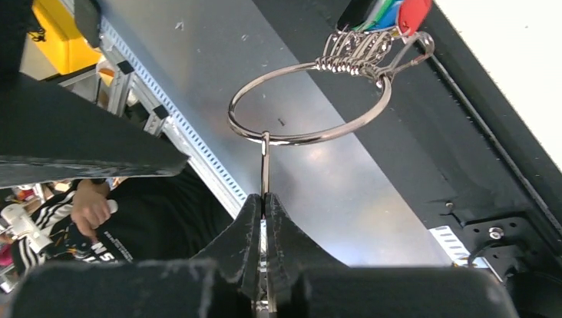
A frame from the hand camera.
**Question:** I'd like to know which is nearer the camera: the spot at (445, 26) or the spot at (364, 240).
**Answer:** The spot at (445, 26)

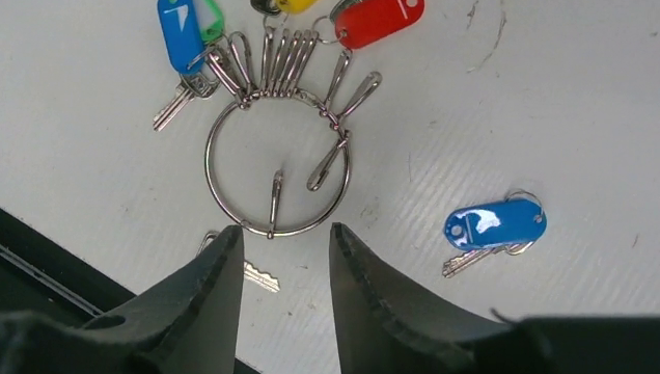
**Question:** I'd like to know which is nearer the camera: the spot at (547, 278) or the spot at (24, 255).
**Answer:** The spot at (547, 278)

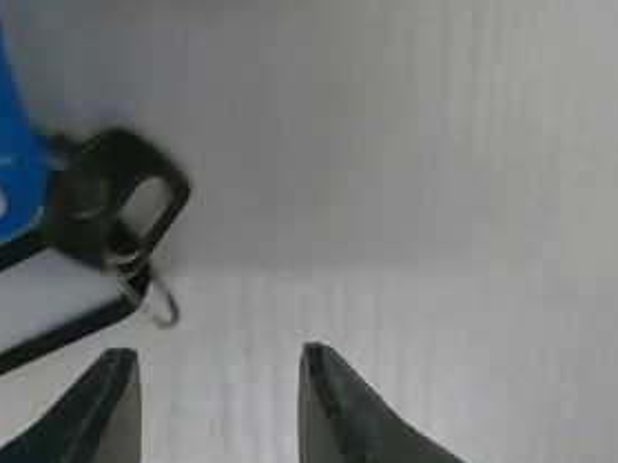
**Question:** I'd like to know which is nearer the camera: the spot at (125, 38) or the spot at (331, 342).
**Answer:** The spot at (125, 38)

